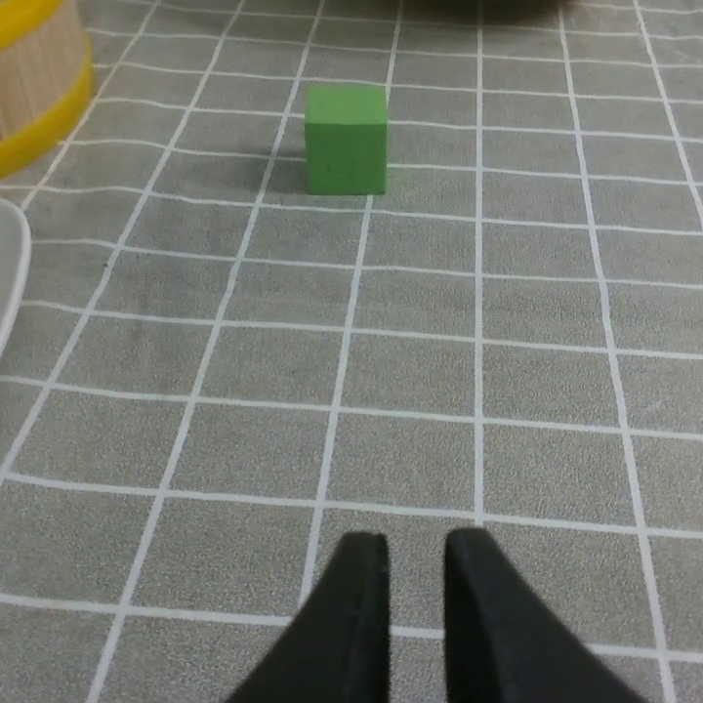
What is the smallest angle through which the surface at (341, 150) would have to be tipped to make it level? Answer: 89°
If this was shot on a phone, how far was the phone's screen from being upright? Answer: 42°
